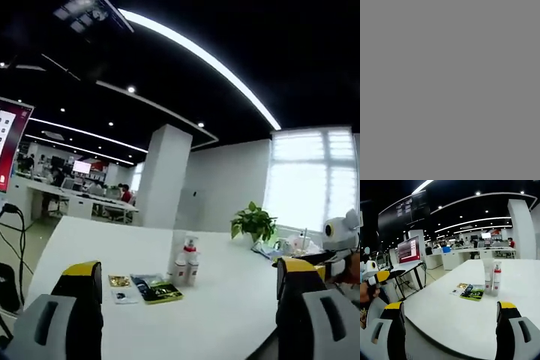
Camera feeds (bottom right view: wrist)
### How much distance separates the camera from the red screen at (409,249)?
roughly 0.667 m

### What is the depth value of the red-capped bottle at (497,278)?
roughly 0.323 m

### In this picture, how far from the camera is the dark green packet at (472,292)?
roughly 0.433 m

### In terms of depth, which comes first from the camera: the surface at (423,281) or the white tube at (488,276)?
the white tube at (488,276)

### Give me the depth of the surface at (386,239).
roughly 3.683 m

### Does the surface at (487,263) lie beyond 0.8 m of the camera?
no

### what is distance of the surface at (452,267) to the camera
roughly 3.232 m

### Camera-to-surface at (452,203) range?
roughly 2.230 m

